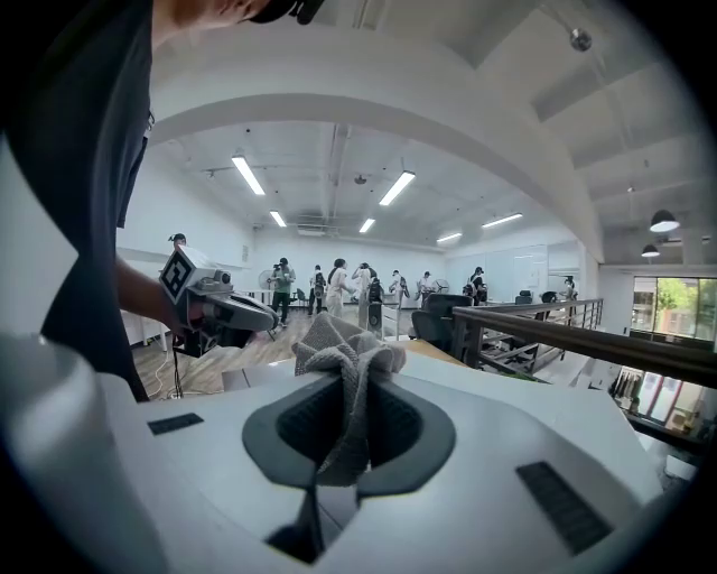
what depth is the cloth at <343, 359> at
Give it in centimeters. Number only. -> 9.8
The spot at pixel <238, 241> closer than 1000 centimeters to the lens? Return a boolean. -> true
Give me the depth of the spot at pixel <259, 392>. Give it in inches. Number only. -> 2.6
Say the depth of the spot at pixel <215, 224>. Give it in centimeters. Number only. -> 324.3
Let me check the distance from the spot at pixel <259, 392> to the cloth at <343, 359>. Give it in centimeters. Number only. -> 5.0
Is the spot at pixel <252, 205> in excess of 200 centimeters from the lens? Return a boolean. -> true
